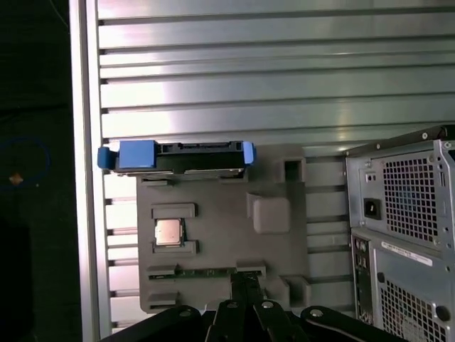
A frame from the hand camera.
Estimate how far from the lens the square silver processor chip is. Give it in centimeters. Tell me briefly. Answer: About 34.9 cm.
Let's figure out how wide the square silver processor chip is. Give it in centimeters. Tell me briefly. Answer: 3.3 cm or so.
